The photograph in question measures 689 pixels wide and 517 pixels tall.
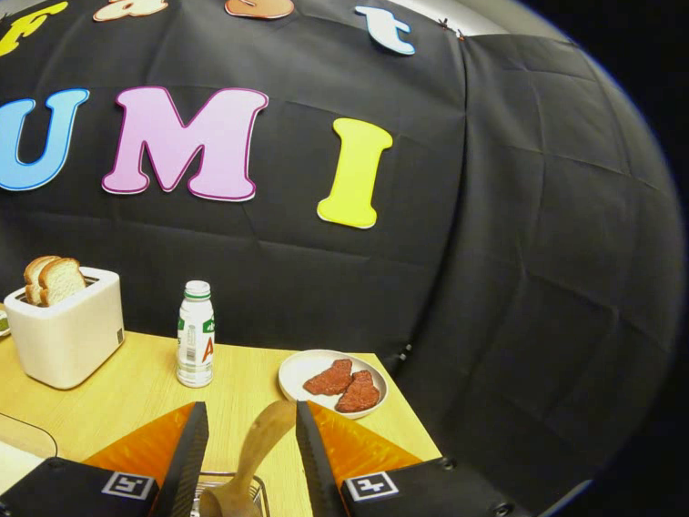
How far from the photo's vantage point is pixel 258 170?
2.091ft

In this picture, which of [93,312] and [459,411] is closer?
[93,312]

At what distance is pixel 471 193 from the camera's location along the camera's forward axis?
34.46 inches

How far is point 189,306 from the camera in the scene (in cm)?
38.8

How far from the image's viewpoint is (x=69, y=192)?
0.445 metres

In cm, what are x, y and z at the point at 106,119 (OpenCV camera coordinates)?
(-52.2, -40.6, 44.8)

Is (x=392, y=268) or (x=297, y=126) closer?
(x=297, y=126)

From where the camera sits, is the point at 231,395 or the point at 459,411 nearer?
the point at 231,395

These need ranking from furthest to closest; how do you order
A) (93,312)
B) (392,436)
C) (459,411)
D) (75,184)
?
(459,411) > (75,184) > (392,436) > (93,312)

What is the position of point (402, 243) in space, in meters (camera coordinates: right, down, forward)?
(0.173, -0.050, 0.843)

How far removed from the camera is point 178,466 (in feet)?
0.224

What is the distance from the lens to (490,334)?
786mm

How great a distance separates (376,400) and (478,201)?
2.393 ft

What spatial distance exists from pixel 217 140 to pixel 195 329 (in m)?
0.486

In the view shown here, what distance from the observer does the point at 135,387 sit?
345 millimetres

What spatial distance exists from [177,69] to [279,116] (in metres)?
0.307

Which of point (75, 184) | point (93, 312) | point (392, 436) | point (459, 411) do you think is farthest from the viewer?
point (459, 411)

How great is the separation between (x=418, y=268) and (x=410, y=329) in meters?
0.239

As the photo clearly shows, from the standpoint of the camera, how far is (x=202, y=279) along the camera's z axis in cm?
63.9

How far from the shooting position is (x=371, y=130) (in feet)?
2.400

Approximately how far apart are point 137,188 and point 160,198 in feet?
0.212

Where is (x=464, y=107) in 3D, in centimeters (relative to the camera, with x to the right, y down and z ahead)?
(49.1, -60.1, 86.1)

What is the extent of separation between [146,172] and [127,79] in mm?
313
